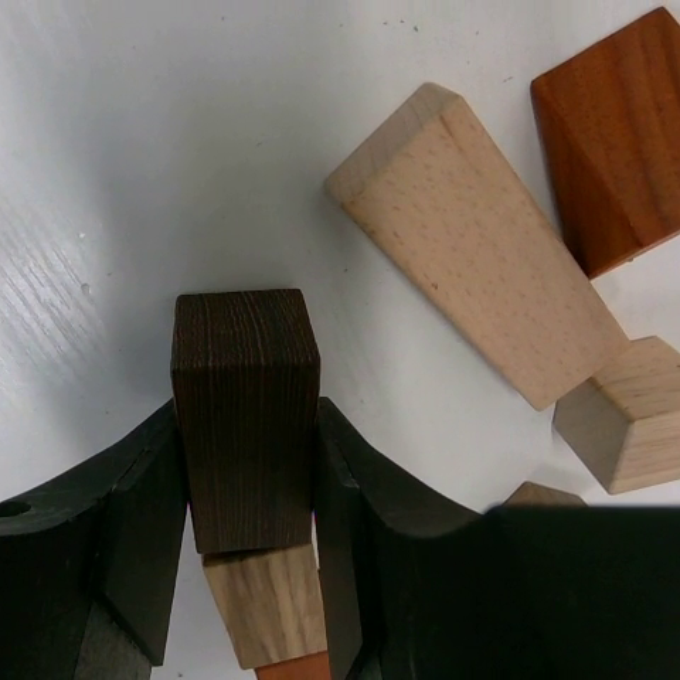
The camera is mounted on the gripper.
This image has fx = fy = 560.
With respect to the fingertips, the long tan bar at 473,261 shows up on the right side of the frame.
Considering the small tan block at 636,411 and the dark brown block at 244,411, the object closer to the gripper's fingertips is the dark brown block.
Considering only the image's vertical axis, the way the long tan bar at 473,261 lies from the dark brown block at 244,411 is up.
